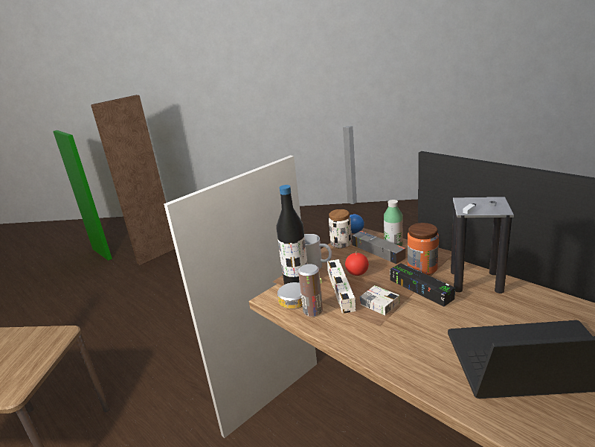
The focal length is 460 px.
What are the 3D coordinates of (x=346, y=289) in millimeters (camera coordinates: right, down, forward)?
(132, 175, 1216)

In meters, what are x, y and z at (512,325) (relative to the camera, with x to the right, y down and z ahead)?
(0.504, 0.238, 1.070)

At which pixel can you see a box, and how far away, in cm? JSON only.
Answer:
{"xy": [378, 246], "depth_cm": 142.1}

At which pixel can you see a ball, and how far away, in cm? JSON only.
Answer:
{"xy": [356, 223], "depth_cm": 155.7}

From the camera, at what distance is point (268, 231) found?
69.50 inches

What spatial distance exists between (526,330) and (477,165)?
0.714 meters

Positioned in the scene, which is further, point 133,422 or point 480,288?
point 133,422

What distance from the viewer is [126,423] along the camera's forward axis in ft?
6.567

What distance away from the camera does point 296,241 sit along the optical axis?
126.2 cm

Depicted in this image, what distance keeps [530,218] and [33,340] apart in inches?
76.29

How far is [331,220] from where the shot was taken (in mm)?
1483

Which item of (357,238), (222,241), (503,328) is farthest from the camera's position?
(222,241)

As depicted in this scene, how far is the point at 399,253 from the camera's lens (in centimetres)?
138.2

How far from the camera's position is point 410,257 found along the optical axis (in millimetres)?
1310

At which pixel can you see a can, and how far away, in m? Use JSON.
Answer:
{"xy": [310, 290], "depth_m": 1.156}

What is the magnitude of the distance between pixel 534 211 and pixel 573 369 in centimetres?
79.9

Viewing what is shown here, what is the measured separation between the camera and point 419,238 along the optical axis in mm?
1267

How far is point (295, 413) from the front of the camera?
1.953 metres

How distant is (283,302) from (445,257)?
52.5 cm

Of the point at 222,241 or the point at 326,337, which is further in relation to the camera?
the point at 222,241
